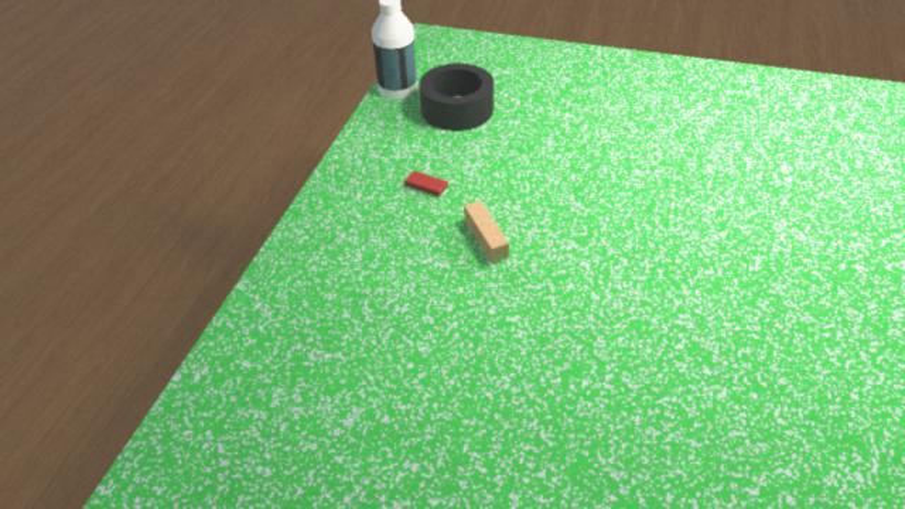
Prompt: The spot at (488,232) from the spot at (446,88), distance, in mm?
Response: about 341 millimeters

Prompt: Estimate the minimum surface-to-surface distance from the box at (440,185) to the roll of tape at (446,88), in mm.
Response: about 113 millimeters

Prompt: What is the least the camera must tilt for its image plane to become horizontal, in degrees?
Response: about 45 deg

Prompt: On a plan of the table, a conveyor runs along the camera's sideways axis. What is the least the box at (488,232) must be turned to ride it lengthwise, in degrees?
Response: about 68 deg

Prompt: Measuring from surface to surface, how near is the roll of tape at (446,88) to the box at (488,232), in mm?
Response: about 189 millimeters

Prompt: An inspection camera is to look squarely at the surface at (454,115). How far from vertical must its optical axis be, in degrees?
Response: about 90 deg

